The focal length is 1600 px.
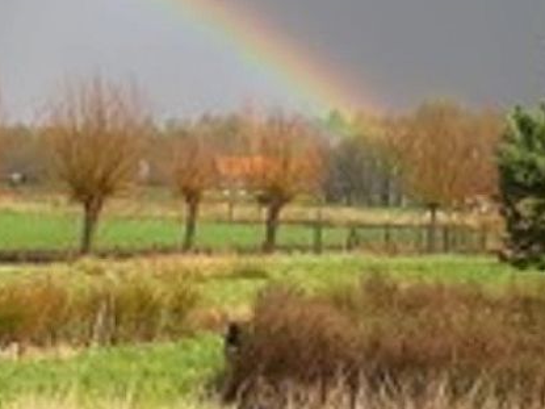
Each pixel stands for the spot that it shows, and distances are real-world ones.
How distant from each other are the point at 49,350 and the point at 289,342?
864 cm

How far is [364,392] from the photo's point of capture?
11563 mm

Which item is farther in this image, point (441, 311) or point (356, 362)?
point (441, 311)

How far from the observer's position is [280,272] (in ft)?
151

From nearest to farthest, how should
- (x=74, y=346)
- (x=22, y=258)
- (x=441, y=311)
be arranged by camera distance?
1. (x=441, y=311)
2. (x=74, y=346)
3. (x=22, y=258)

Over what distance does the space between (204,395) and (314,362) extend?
135 centimetres

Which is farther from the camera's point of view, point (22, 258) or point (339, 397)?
point (22, 258)

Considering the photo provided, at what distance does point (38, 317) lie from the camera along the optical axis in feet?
76.7

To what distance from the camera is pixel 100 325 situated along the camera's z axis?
23559 mm

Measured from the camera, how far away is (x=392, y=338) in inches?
515

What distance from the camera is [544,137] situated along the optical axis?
27.8m

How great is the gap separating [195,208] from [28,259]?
2208 centimetres

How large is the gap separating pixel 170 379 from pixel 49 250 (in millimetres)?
43268

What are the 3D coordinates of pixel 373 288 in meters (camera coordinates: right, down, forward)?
(1.19, 0.99, 18.83)

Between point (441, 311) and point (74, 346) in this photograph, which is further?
point (74, 346)

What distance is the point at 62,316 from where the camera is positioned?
2384 centimetres

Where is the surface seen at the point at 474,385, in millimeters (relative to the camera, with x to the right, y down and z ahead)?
(1402, 1256, 11103)

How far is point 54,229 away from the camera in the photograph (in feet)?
260

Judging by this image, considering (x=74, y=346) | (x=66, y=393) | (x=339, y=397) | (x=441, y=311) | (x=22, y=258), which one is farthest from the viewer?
(x=22, y=258)

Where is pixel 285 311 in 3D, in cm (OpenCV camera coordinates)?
(12, 99, 1483)

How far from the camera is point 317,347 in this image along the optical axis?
44.2 ft

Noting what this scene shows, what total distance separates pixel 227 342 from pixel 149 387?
119cm

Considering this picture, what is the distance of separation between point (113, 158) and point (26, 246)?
539 cm
